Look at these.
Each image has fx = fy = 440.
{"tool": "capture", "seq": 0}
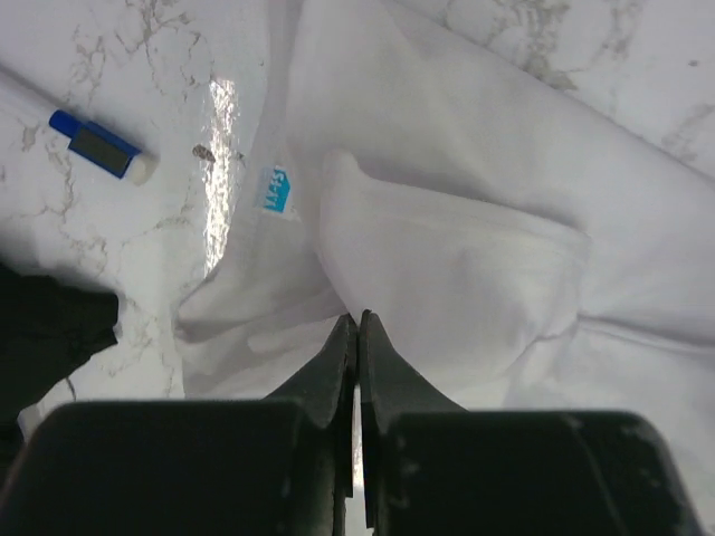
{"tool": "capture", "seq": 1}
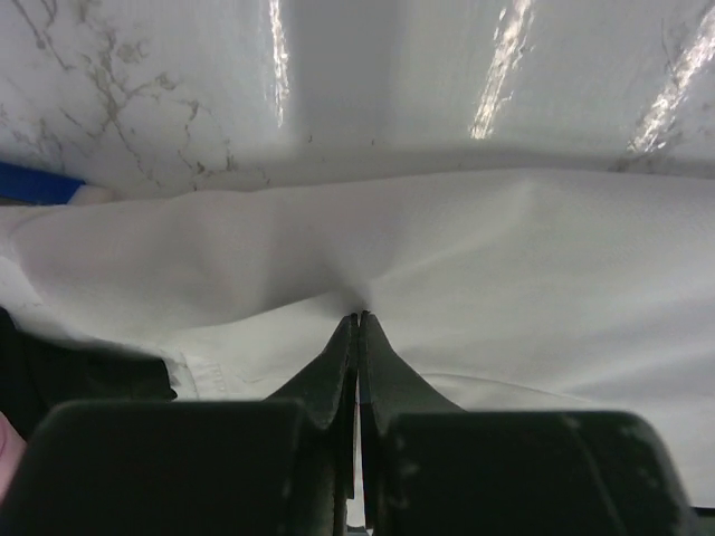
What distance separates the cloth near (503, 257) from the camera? 13.1 cm.
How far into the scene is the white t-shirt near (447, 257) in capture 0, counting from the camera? 22.0 cm.
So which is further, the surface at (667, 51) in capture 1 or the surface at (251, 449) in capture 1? The surface at (667, 51) in capture 1.
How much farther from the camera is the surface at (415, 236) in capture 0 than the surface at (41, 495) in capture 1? 18.5 cm.
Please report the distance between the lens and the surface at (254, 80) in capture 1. 9.6 cm.
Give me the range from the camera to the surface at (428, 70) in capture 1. 9.3 cm.
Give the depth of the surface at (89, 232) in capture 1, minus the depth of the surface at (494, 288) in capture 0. -10.2 cm.
